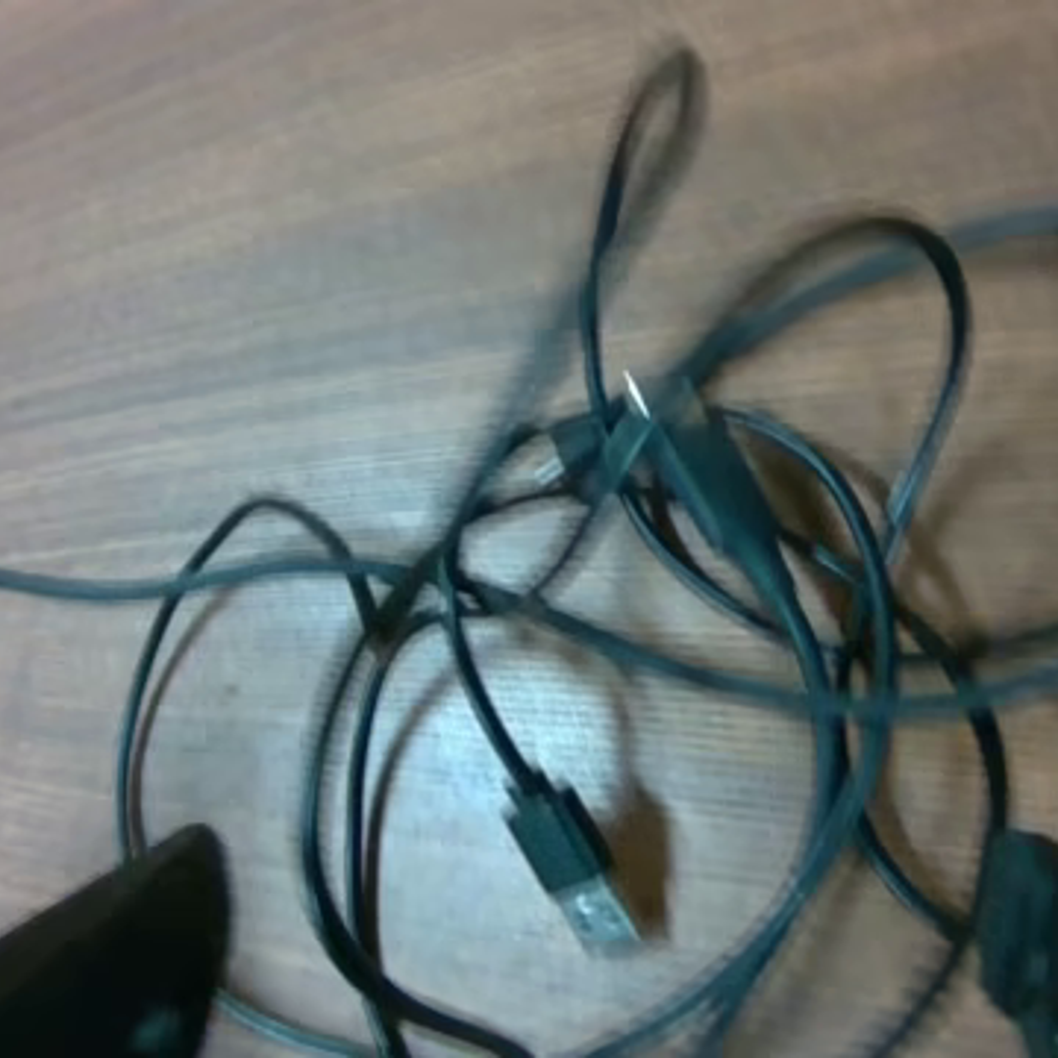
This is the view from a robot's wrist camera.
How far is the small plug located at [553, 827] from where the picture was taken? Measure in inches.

6.7 in

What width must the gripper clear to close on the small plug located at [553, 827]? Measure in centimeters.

1.3 cm

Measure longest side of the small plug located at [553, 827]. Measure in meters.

0.032 m

